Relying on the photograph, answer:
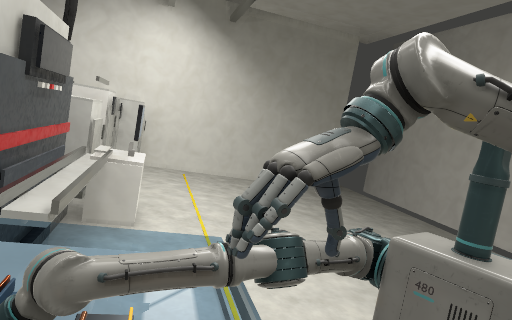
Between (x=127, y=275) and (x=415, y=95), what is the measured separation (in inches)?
16.34

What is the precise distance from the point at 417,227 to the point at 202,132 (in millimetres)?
5058

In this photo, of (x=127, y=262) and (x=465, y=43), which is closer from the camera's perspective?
(x=127, y=262)

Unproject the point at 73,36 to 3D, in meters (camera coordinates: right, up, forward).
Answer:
(-3.848, 2.604, 7.756)

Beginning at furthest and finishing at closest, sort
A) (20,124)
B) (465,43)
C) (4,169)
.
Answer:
(465,43), (20,124), (4,169)

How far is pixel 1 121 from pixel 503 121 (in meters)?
2.67

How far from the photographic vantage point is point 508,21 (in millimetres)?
6995

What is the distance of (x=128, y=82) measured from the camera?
8155mm

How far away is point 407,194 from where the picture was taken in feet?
29.51

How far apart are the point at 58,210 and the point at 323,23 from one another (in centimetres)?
815.6

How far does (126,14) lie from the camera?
7954 mm

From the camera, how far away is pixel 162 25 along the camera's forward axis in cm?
816.9

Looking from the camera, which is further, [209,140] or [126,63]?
[209,140]

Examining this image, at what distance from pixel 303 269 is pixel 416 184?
29.370 feet

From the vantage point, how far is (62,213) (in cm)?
398.8

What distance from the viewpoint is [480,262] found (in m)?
0.66

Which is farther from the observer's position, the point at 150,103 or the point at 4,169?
the point at 150,103

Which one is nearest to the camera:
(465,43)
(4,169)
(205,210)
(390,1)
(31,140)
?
(4,169)

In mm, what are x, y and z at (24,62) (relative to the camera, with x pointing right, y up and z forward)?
(-1590, 670, 2526)

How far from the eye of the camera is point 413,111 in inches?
14.82

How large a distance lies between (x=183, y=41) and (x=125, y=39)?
1.24 m

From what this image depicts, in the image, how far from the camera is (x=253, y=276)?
579 mm

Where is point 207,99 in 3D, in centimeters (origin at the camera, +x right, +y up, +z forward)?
(-114.0, 142.2, 864.6)
